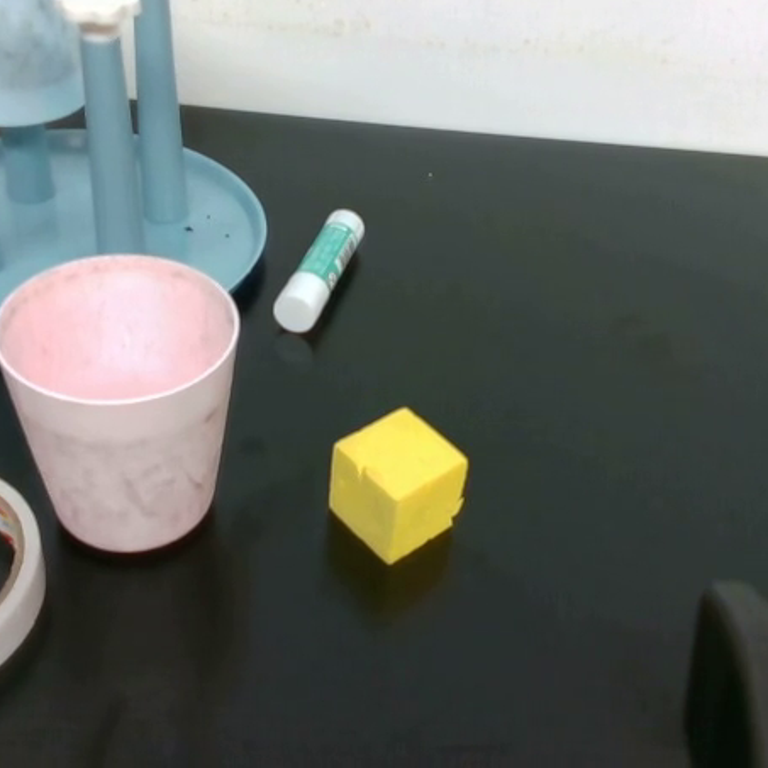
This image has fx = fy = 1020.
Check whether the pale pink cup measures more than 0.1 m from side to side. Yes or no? No
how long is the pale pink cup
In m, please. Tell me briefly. About 0.100 m, I think.
